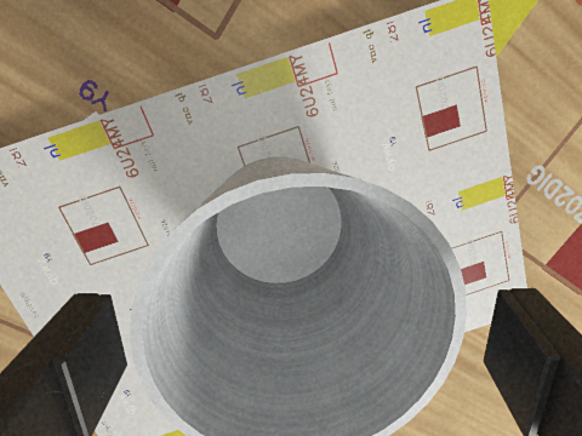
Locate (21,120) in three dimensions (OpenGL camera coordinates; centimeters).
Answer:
(-10.8, 3.9, -17.2)

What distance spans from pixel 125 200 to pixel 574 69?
0.665 ft

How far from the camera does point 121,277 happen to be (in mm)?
188

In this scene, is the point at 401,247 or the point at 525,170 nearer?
the point at 401,247

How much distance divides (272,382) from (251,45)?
0.419 ft

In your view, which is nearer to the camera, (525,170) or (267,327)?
(267,327)

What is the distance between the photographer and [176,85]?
174 mm

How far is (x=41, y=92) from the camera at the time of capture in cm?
17.0

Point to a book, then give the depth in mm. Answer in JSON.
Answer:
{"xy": [183, 143], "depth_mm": 172}

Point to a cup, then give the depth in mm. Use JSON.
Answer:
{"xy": [297, 308], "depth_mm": 176}

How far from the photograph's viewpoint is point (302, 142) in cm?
17.7

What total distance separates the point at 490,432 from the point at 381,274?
175 millimetres

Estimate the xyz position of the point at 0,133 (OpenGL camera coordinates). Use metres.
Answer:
(-0.116, 0.034, -0.173)

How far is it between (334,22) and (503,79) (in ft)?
0.26

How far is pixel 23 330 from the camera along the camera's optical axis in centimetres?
20.2

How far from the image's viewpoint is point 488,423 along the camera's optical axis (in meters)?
0.25

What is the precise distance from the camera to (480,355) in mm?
236

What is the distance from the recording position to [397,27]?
16.6cm
